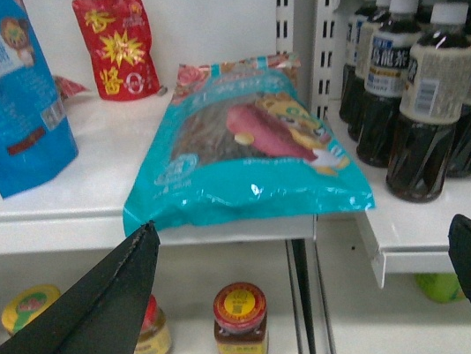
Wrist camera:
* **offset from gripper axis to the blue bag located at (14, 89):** 243 mm left; 42 mm down.
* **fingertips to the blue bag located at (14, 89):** 345 mm.
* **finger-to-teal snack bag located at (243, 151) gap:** 224 mm.
